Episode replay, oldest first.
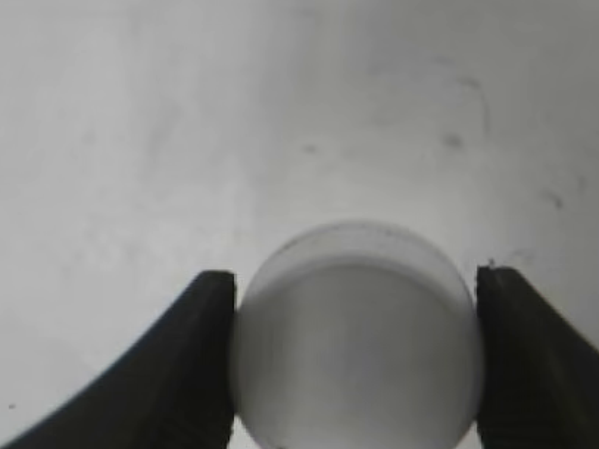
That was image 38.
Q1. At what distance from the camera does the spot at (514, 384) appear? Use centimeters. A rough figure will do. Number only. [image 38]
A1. 9

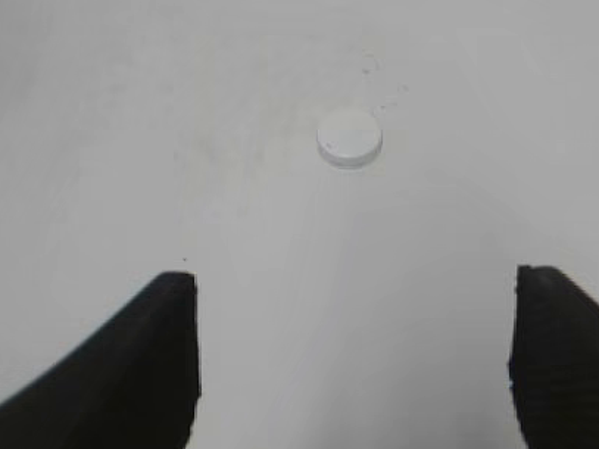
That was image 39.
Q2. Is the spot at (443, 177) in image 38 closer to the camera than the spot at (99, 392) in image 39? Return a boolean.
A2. False

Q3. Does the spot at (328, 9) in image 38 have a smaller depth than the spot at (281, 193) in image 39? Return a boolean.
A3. True

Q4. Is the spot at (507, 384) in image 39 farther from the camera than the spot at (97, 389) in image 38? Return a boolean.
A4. True

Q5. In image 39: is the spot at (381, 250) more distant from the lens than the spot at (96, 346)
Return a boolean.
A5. True

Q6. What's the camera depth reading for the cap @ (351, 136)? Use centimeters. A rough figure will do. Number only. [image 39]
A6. 43

